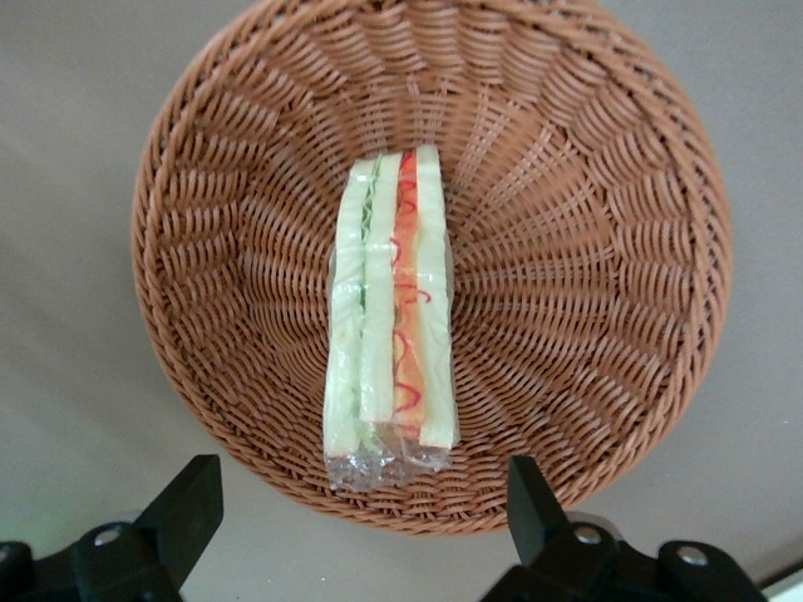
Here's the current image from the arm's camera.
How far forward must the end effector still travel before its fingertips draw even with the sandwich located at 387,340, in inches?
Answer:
1.3 inches
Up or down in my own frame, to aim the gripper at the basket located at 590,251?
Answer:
up
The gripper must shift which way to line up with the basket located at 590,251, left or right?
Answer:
right
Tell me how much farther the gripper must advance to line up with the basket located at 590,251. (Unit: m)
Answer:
0.107 metres
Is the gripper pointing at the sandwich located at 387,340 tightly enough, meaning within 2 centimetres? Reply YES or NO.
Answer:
NO
